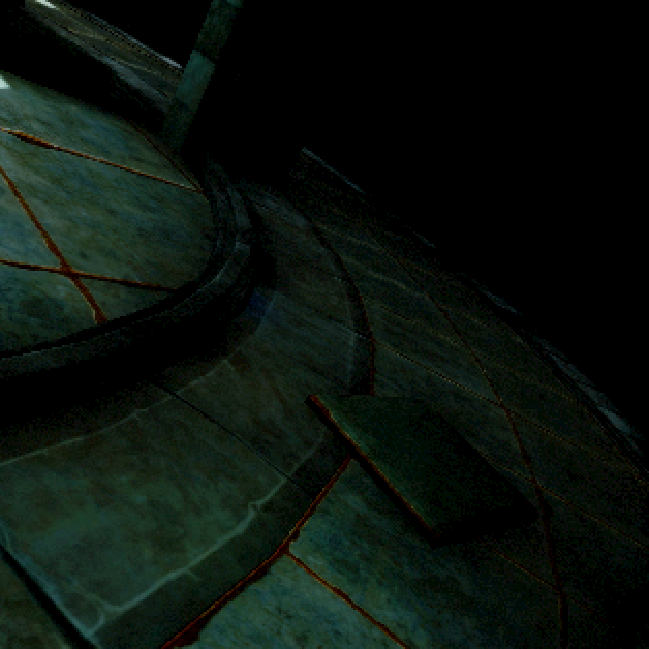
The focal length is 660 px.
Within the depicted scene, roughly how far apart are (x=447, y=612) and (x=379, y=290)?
3.12m

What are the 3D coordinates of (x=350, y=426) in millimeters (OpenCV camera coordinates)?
(100, 405, 2541)

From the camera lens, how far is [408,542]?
2.15m

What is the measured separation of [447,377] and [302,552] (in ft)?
7.38

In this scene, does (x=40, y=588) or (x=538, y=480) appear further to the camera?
(x=538, y=480)

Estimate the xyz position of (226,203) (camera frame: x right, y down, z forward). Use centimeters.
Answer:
(-69, -82, 472)

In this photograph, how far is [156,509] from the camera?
1.69m

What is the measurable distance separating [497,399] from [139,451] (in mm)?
2680

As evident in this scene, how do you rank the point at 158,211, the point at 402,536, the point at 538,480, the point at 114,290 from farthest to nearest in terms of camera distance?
the point at 158,211
the point at 538,480
the point at 114,290
the point at 402,536

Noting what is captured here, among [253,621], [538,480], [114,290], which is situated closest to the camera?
[253,621]

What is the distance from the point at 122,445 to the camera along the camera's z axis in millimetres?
1849

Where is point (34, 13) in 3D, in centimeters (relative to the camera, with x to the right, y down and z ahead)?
(-314, -331, 750)

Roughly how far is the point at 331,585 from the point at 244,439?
2.03 ft

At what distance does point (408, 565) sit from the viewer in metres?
2.04

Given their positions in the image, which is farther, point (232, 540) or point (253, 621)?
point (232, 540)

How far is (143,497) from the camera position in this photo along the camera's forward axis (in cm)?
170

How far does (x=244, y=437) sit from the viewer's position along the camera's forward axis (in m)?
2.21

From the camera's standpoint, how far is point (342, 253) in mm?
5245

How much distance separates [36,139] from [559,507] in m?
3.57

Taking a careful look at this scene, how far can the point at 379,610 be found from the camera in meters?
1.78

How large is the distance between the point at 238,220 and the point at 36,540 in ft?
10.1

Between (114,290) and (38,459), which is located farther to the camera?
(114,290)

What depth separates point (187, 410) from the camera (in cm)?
218
